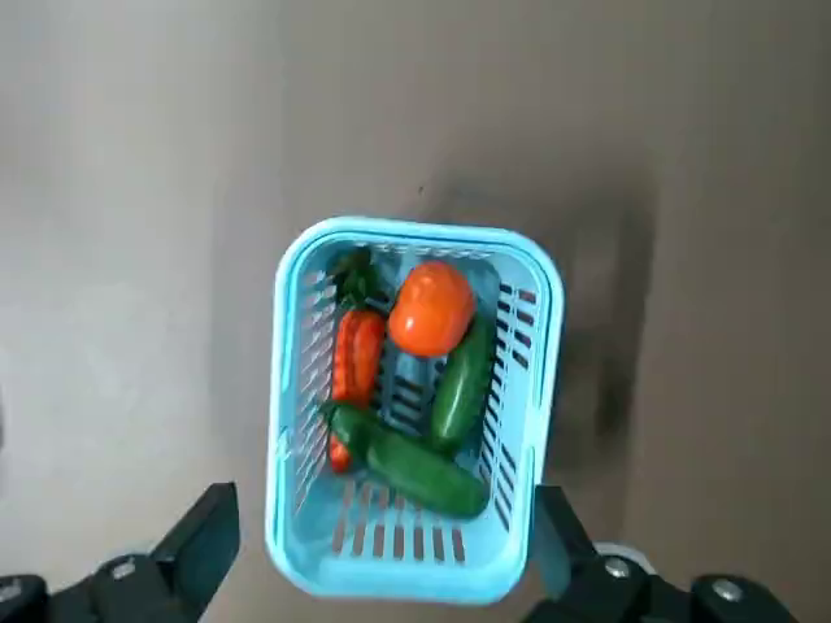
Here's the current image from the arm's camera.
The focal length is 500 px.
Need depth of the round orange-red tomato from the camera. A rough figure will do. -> 42 centimetres
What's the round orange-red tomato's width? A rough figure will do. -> 7 centimetres
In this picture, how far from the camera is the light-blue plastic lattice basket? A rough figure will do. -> 38 centimetres
